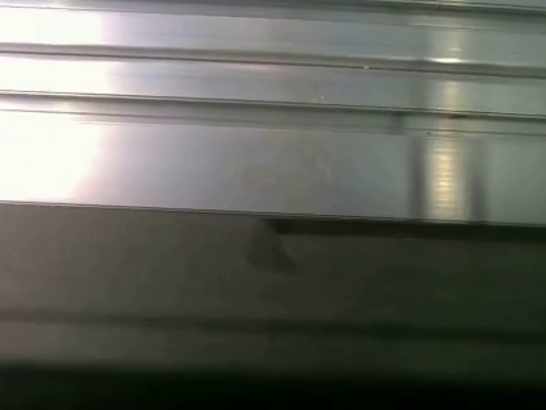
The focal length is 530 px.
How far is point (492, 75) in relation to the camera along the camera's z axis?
198 millimetres

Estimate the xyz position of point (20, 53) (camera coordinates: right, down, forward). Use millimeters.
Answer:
(-95, -57, 192)

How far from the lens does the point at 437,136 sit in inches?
7.98

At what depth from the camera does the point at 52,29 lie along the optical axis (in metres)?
0.191

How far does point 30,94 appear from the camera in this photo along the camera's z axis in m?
0.196

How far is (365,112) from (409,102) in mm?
17

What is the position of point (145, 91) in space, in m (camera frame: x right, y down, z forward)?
(-0.048, -0.043, 0.196)

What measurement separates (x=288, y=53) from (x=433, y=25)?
0.055m

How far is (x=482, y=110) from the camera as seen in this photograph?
201 mm

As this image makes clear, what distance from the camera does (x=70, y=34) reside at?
0.627ft

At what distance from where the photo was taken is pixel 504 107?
201mm

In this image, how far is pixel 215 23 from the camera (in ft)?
0.627

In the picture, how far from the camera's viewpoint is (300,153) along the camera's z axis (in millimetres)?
203

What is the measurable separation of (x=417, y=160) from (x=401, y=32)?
49 millimetres

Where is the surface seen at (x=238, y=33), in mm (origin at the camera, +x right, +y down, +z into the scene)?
(-13, -63, 192)

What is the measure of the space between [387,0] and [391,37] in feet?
0.044

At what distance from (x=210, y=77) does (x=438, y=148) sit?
3.61 inches

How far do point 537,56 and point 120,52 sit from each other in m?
0.156
